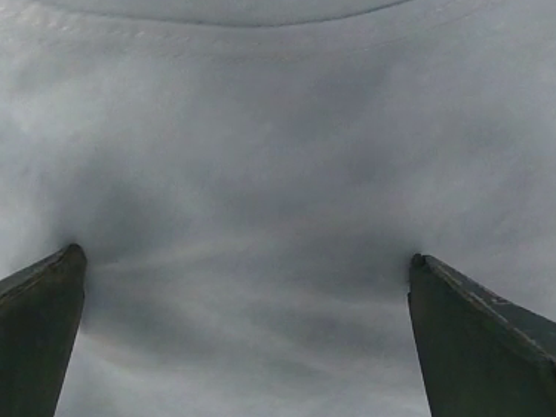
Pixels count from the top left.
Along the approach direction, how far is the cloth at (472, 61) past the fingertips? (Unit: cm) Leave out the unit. 2.5
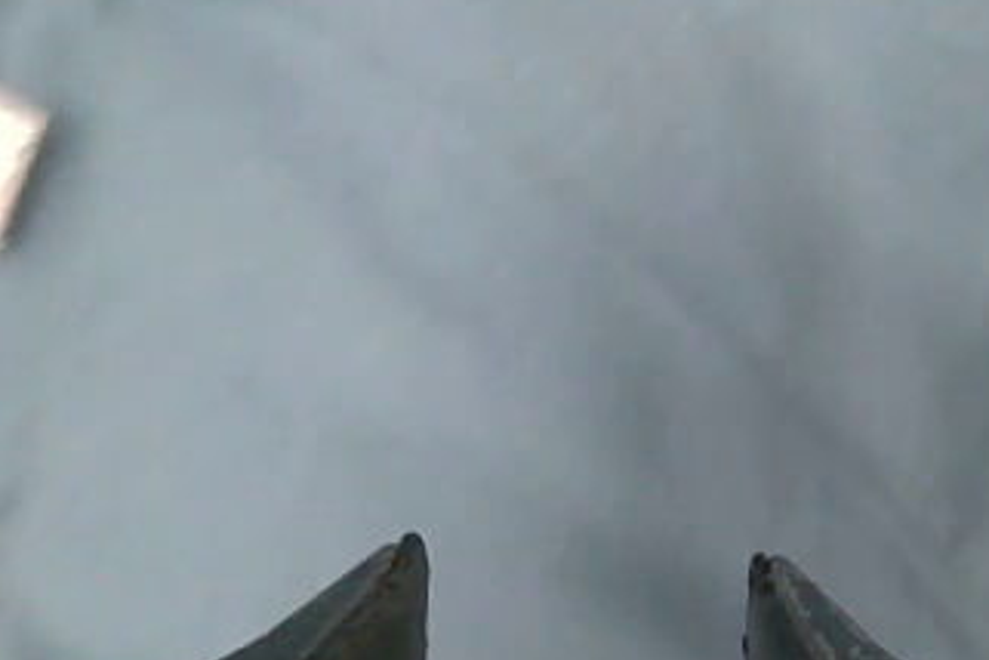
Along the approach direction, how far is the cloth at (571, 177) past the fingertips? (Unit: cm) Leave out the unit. 8.7
